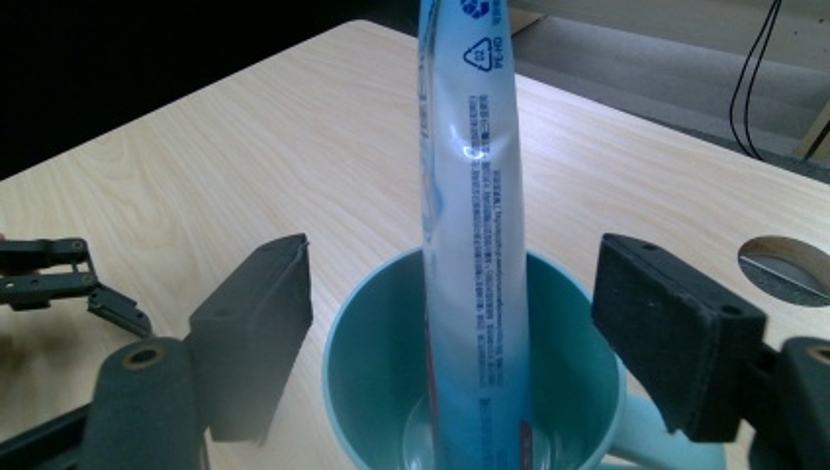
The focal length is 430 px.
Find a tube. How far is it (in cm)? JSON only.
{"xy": [474, 226], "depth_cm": 10.9}
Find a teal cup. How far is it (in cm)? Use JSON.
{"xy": [576, 390], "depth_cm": 14.8}
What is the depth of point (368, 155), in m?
0.37
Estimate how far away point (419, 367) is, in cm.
19.4
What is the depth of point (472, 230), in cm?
10.9
